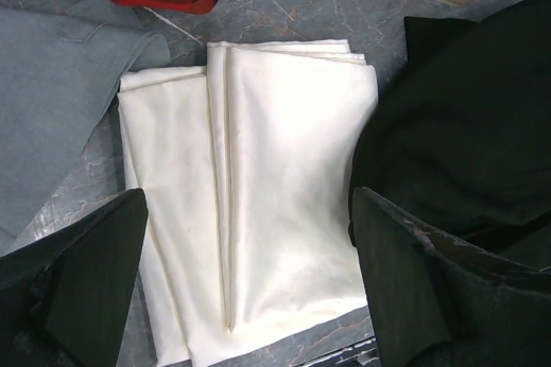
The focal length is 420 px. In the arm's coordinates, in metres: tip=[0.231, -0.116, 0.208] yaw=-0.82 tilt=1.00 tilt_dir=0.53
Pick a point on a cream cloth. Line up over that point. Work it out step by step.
Cream cloth: pixel (239, 150)
Where the gripper would land: (173, 185)
Gap right in the picture ≈ 0.051 m
Gap up in the picture ≈ 0.028 m
Picture right, in the arm's axes = (cos(yaw), sin(yaw)) = (cos(-0.82), sin(-0.82)) = (0.682, -0.731)
Picture up, in the arm's axes = (-sin(yaw), cos(yaw)) = (0.731, 0.682)
Move = gap right * picture right + gap up * picture up = 0.051 * (0.682, -0.731) + 0.028 * (0.731, 0.682) = (0.055, -0.018) m
New position = tip + move = (0.231, -0.116) + (0.055, -0.018) = (0.286, -0.134) m
Distance to move = sqrt(0.055^2 + (-0.018)^2) = 0.058 m
Lined up before moving (within 0.02 m)? 0.058 >= 0.02, so no
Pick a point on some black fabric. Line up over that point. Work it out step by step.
Black fabric: pixel (475, 142)
Where the gripper would land: (173, 185)
Gap right in the picture ≈ 0.263 m
Gap up in the picture ≈ 0.036 m
Picture right, in the arm's axes = (cos(yaw), sin(yaw)) = (cos(-0.82), sin(-0.82)) = (0.682, -0.731)
Picture up, in the arm's axes = (-sin(yaw), cos(yaw)) = (0.731, 0.682)
Move = gap right * picture right + gap up * picture up = 0.263 * (0.682, -0.731) + 0.036 * (0.731, 0.682) = (0.206, -0.168) m
New position = tip + move = (0.231, -0.116) + (0.206, -0.168) = (0.437, -0.284) m
Distance to move = sqrt(0.206^2 + (-0.168)^2) = 0.266 m
Lined up before moving (within 0.02 m)? 0.266 >= 0.02, so no
